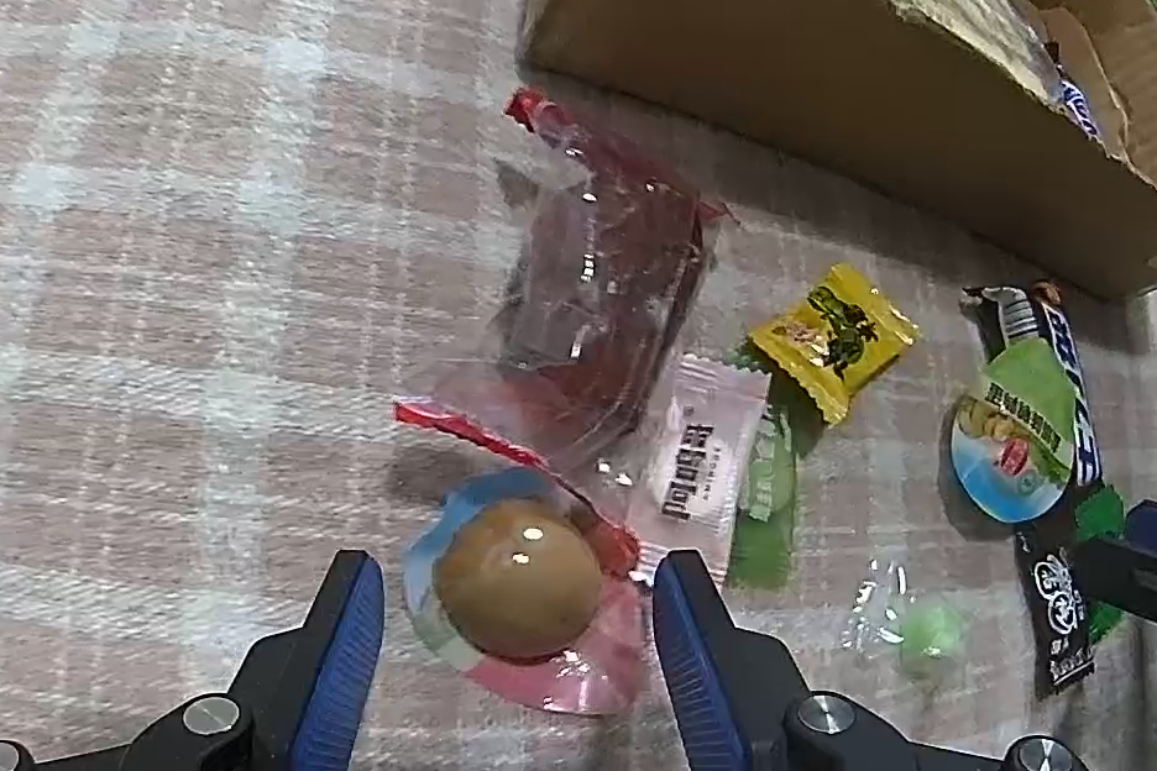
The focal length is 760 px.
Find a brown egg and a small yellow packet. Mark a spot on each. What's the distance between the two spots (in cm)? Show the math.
Brown egg: pixel (516, 576), depth ≈ 12.2 cm
Small yellow packet: pixel (844, 330), depth ≈ 16.4 cm
Difference in the image plane ≈ 8.7 cm
Depth difference = 16.4 - 12.2 = 4.2 cm
Distance = √(difference in the image plane² + depth difference²) = √(8.7² + 4.2²) = 9.7 cm
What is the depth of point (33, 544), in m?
0.111
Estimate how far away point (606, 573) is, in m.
0.140
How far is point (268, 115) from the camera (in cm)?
14.6
